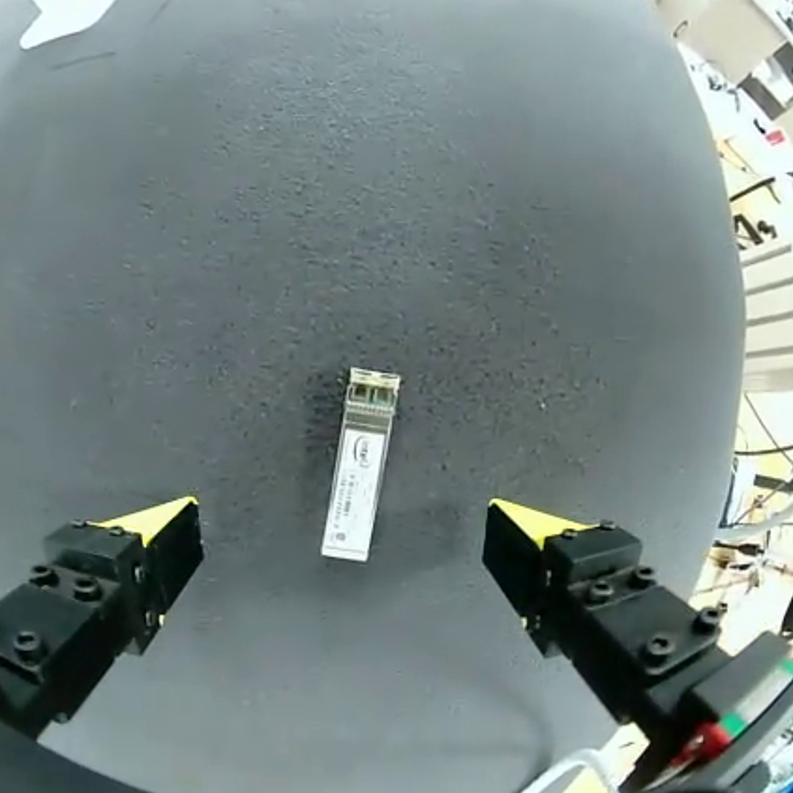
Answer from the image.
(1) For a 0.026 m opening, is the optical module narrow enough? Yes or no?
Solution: yes
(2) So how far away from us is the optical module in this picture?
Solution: 0.108 m
